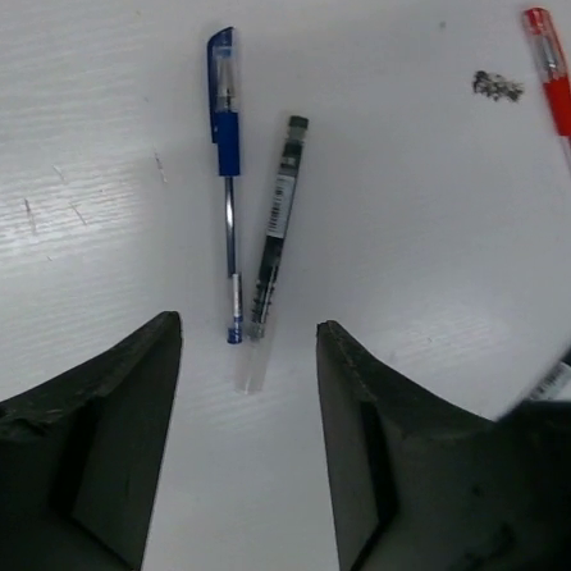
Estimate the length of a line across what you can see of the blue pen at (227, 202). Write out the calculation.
True size ≈ 14.6 cm
Opposite edges: (219, 33), (235, 342)
Size in the image = sqrt((235 - 219)^2 + (342 - 33)^2) = 309 px
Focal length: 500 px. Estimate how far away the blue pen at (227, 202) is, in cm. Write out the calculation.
Distance = focal length * true size / size in the image = 500 * 14.6 / 309 = 23.6 cm
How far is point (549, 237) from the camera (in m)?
0.276
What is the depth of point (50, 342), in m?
0.247
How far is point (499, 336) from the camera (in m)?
0.285
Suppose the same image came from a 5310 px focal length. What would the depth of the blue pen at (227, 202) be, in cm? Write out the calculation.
Distance = focal length * true size / size in the image = 5310 * 14.6 / 309 = 250.9 cm
